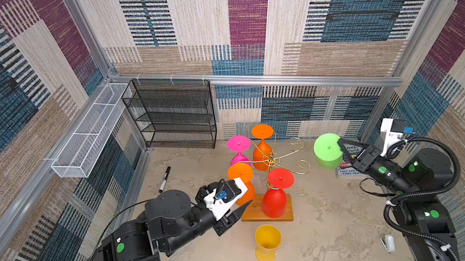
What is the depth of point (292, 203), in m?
0.98
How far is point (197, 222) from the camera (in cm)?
43.5
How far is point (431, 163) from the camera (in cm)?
42.9
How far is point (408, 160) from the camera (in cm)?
93.2
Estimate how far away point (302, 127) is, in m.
1.22
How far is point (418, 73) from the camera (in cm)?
86.7
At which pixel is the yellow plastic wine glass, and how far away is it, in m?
(268, 238), 0.793 m
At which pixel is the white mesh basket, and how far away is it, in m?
(86, 143), 0.752 m
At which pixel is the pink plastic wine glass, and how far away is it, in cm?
(239, 144), 75.4 cm
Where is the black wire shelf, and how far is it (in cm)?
(167, 113), 112.9 cm
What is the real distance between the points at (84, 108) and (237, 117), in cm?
63.7
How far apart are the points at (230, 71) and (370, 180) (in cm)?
70.2
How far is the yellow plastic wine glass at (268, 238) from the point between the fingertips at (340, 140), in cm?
41.1
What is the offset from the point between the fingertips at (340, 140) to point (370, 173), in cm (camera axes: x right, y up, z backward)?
4.6, -8.2, 5.9
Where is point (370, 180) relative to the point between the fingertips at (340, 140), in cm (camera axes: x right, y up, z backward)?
5.6, -10.1, 4.5
